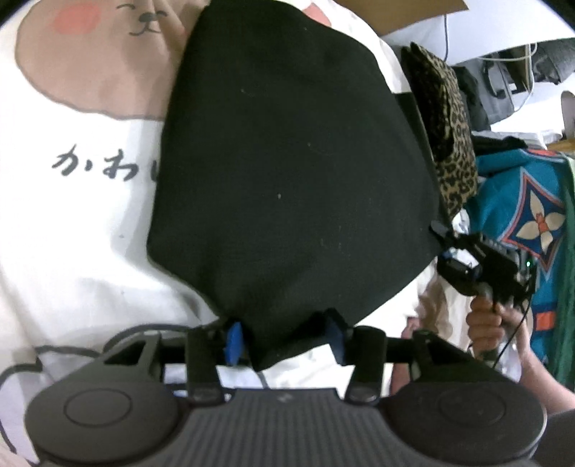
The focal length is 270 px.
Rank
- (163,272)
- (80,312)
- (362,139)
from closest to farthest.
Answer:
(80,312)
(163,272)
(362,139)

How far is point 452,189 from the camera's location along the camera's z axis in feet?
1.234

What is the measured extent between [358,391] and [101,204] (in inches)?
5.96

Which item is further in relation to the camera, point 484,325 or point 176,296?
point 484,325

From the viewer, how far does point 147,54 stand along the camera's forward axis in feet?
0.375

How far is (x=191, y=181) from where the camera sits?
138mm

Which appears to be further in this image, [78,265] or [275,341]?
[275,341]

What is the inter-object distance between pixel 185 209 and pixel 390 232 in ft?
0.583

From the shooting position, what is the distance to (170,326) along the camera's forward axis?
144 mm

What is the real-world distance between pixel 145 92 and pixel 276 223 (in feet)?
0.401

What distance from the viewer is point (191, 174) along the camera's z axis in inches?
5.45

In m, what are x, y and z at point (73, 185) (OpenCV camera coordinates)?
(-0.118, -0.039, 0.110)

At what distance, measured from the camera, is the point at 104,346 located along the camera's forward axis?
4.58 inches

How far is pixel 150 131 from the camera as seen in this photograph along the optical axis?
0.466 feet

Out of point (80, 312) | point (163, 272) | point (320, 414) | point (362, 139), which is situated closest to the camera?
point (320, 414)

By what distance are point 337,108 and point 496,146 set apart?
519 mm

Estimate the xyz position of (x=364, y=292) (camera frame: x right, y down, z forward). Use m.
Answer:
(0.064, 0.030, 0.212)

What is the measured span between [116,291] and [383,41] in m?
0.547

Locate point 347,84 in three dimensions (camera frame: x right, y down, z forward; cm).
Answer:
(5.3, -14.6, 19.2)

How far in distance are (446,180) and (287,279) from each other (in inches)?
14.19

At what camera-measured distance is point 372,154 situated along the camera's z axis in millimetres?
214

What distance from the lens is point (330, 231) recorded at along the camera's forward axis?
0.185m

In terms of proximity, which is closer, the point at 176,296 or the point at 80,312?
the point at 80,312
